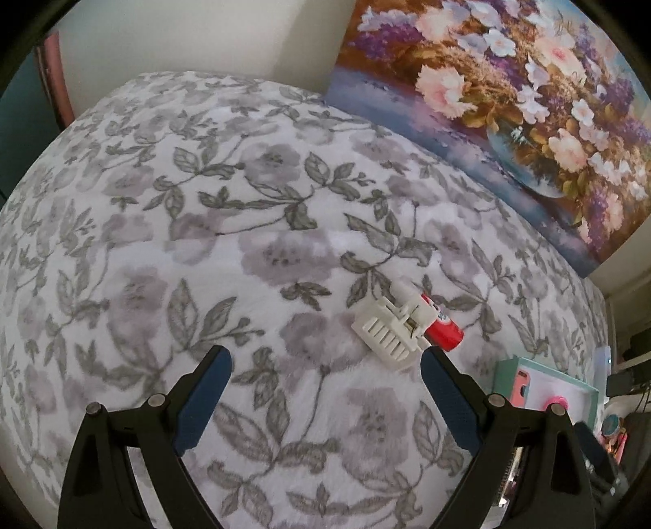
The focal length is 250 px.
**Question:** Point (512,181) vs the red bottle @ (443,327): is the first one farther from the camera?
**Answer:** Yes

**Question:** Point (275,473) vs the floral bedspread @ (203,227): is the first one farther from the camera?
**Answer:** No

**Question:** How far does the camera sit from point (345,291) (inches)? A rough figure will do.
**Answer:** Its depth is about 8 in.

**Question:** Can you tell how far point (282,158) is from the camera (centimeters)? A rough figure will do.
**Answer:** It's roughly 25 cm from the lens.

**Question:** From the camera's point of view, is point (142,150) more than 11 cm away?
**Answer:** Yes

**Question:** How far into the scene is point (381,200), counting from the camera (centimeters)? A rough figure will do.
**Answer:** Estimated at 24 cm.

